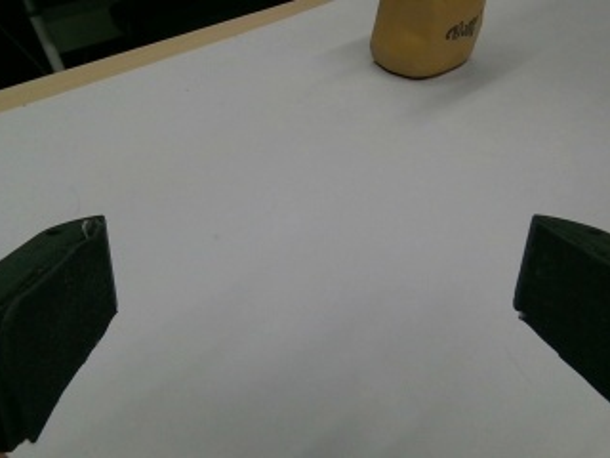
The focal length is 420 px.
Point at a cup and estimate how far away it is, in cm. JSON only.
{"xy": [427, 37], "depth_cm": 29.5}
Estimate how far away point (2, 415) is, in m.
0.06
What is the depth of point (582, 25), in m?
0.38
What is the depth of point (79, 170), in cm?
26.1
